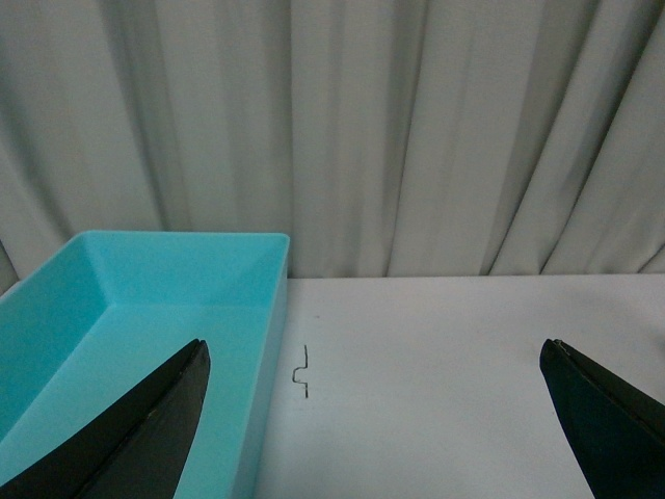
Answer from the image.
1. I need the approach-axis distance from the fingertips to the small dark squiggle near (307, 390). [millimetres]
It's 206mm.
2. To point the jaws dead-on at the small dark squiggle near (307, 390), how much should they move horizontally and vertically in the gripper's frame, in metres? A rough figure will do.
You'd move 0.03m left and 0.25m down.
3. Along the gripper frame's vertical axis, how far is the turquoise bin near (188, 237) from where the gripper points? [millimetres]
Move 139mm down.
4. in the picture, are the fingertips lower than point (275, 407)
No.
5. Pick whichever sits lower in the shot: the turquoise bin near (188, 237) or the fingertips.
In the shot, the fingertips appear lower than the turquoise bin near (188, 237).
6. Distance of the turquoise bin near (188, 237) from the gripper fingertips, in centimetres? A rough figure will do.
It measures 39cm.
